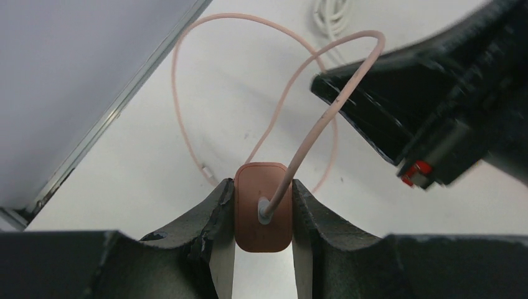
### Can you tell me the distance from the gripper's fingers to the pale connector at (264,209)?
24 millimeters

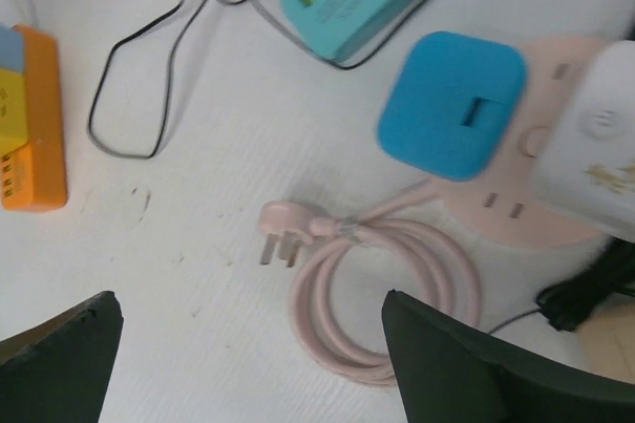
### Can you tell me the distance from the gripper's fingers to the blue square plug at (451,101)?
146 millimeters

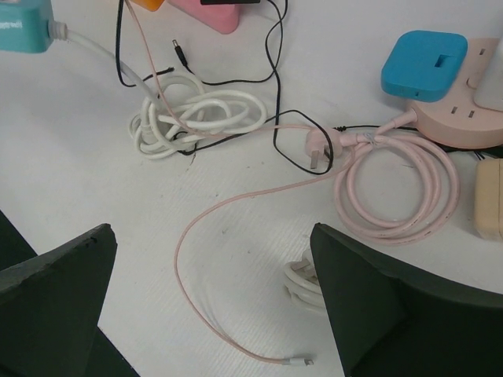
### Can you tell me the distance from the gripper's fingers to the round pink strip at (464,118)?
253 millimeters

